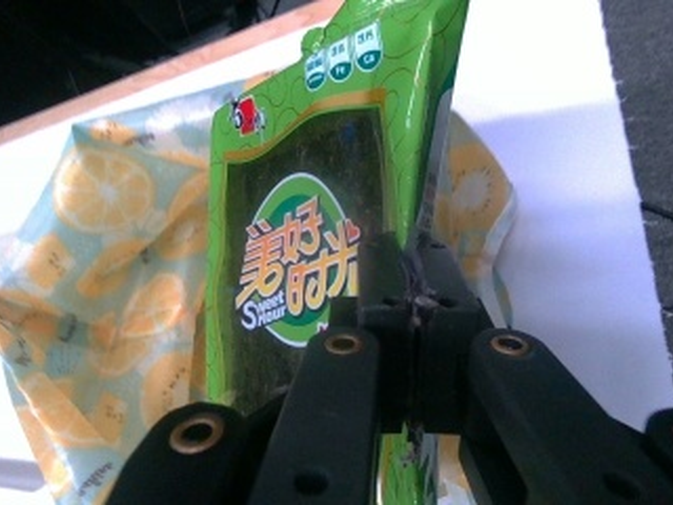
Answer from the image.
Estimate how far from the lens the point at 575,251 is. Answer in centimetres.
21.5
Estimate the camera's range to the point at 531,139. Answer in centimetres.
24.9
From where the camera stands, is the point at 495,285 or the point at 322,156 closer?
point at 322,156
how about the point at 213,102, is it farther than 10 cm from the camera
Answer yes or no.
yes
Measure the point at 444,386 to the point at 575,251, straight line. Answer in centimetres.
16.7
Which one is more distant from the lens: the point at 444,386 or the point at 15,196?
point at 15,196
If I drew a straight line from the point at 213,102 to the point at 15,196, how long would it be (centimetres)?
42.8
